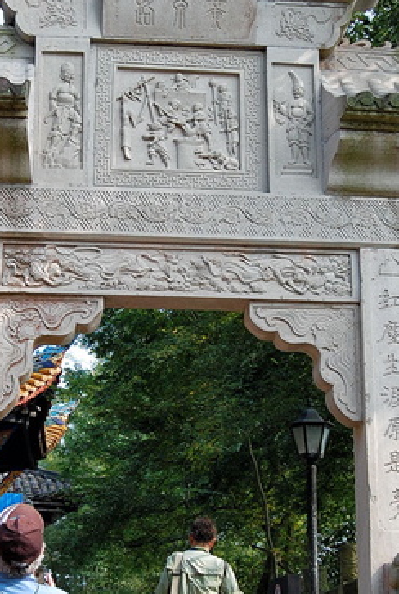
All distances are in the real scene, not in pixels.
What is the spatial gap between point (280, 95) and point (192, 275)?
1.40 metres

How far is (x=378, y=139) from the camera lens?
24.8 feet

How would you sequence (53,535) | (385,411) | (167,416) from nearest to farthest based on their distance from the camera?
1. (385,411)
2. (167,416)
3. (53,535)

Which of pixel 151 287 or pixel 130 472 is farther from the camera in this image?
pixel 130 472

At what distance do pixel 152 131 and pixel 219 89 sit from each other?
58 cm

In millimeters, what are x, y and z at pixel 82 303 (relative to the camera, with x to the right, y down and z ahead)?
(-727, 41, 7368)

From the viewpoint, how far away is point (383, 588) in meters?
7.00

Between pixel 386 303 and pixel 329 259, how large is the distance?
460mm

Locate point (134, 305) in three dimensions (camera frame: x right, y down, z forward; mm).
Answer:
(-409, 53, 7519)

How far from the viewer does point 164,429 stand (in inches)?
610

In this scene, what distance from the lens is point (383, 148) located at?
759cm

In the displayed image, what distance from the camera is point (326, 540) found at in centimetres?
1444

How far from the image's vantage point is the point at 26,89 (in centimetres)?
708

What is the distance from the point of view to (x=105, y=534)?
16158 mm

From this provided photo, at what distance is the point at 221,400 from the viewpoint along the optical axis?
40.8 ft

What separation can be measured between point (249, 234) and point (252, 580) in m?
14.7

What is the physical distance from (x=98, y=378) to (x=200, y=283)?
32.4 feet

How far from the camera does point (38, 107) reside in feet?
25.2

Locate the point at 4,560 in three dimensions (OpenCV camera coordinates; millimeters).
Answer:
(-738, 993, 4409)

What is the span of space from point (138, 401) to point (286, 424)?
388 centimetres

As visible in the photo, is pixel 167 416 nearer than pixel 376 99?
No

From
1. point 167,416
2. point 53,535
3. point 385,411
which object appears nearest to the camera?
point 385,411

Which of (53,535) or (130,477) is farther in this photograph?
(53,535)
